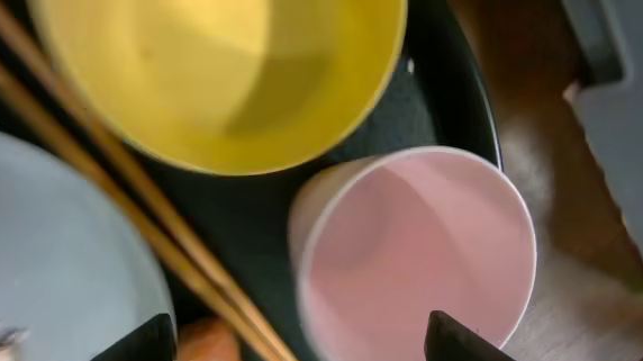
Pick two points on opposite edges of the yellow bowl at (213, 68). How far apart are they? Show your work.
Real size ≈ 10.4 cm
Opposite edges: (75, 87), (385, 87)
Size in pixels = 385 − 75 = 310 px
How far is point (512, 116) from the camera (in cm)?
20.7
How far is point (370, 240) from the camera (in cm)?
19.6
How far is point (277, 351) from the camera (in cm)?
19.4
